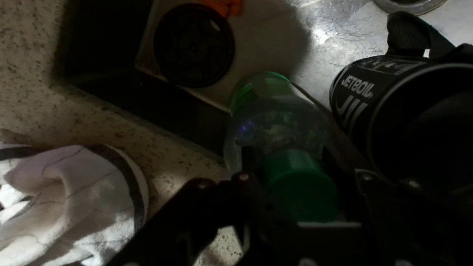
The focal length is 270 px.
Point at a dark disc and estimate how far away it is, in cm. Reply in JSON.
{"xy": [194, 41], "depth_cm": 35.7}
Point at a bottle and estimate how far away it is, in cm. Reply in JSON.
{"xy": [278, 125], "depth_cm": 17.8}
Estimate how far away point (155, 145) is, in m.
0.246
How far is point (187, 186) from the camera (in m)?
0.117
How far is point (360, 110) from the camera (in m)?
0.222
